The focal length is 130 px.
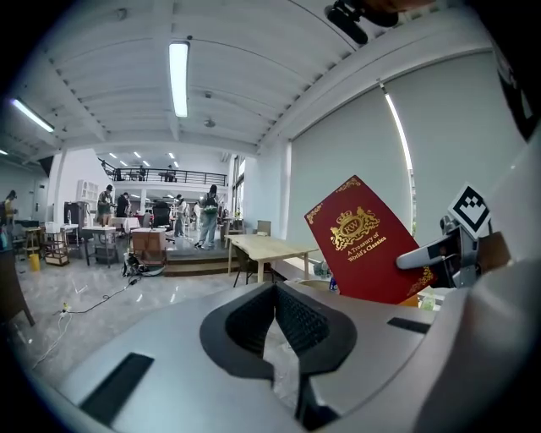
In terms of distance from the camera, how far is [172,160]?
12.984 ft

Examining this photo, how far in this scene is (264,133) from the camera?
7.959 feet

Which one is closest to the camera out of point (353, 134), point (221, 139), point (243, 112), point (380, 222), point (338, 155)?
point (380, 222)

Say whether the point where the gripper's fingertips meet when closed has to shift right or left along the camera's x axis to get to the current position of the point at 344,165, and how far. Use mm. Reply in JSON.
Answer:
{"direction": "right", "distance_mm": 815}

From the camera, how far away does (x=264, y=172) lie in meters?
2.715

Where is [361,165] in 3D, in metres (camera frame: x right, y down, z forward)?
(0.922, -0.562, 1.125)

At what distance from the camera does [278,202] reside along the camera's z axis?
2.178 m

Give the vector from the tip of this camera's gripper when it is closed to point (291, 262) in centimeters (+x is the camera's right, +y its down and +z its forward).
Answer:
(27.3, 61.7, 178.9)

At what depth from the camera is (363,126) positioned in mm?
1025

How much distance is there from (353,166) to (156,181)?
6372mm

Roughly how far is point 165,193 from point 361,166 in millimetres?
6569

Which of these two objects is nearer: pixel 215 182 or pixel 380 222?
pixel 380 222

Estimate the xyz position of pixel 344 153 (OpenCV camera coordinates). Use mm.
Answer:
(832, -764, 1283)

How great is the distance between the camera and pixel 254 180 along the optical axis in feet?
10.680

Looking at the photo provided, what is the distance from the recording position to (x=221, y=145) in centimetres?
254.1

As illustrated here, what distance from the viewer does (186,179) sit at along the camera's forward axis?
4.234 m

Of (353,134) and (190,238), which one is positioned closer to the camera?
(353,134)

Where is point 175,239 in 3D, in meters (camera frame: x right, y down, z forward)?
(-3.029, 0.645, 3.400)

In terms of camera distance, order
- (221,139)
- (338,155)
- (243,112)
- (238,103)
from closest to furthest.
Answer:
(338,155) < (238,103) < (243,112) < (221,139)

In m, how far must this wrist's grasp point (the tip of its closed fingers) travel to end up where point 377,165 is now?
1.439

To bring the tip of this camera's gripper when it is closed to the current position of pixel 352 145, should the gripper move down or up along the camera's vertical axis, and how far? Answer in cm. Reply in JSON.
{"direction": "up", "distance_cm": 88.7}

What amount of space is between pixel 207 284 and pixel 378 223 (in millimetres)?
2200

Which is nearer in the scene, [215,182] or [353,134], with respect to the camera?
[353,134]

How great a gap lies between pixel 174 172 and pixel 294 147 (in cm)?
485.8

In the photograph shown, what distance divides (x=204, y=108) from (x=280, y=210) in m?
2.178

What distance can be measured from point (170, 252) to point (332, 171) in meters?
3.450

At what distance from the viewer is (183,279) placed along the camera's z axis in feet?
5.761
